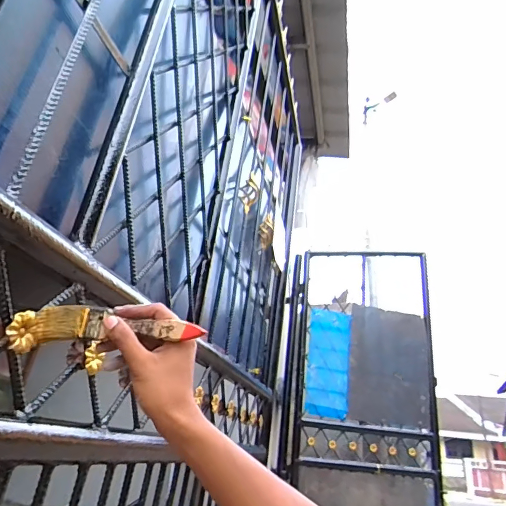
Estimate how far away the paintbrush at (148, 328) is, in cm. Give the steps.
Opposite edges: (35, 321), (197, 325)
Physical span across the line of sight ≈ 16.4 cm
Span in the image = √((197 − 35)² + (325 − 321)²) = 162 px
Focal length ≈ 420 px
Distance from the camera = focal length × physical span ÷ span in the image = 420 × 16.4 ÷ 162 = 42.5 cm
